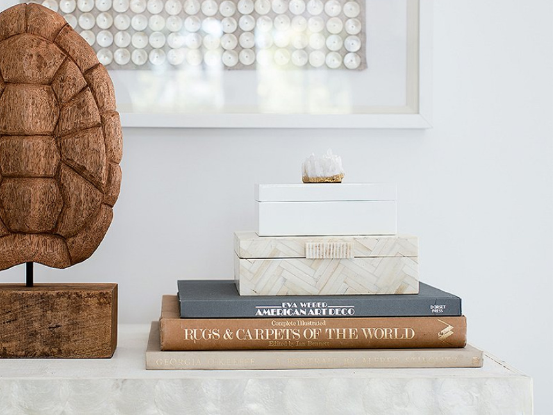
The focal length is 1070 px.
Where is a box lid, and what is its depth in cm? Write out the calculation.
Location: (323, 246)
Edge pixels: (233, 246), (418, 246)
Apparent span = 418 - 233 = 185 px
Actual span ≈ 18.6 cm
Distance from the camera = focal length · actual span / apparent span = 1070 · 18.6 / 185 = 107.6 cm
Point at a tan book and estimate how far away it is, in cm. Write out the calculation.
Location: (304, 357)
Edge pixels: (145, 357), (480, 357)
Apparent span = 480 - 145 = 335 px
Actual span ≈ 32.1 cm
Distance from the camera = focal length · actual span / apparent span = 1070 · 32.1 / 335 = 102.5 cm
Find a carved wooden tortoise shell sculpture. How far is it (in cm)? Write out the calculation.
Location: (31, 142)
Edge pixels: (26, 6), (33, 259)
Apparent span = √((33 - 26)² + (259 - 6)²) = 253 px
Actual span ≈ 25.6 cm
Distance from the camera = focal length · actual span / apparent span = 1070 · 25.6 / 253 = 108.3 cm
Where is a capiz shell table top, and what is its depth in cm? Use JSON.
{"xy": [164, 387], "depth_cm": 99.6}
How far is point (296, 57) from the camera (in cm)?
130.8
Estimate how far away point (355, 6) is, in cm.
131.0
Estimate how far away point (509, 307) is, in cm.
132.4
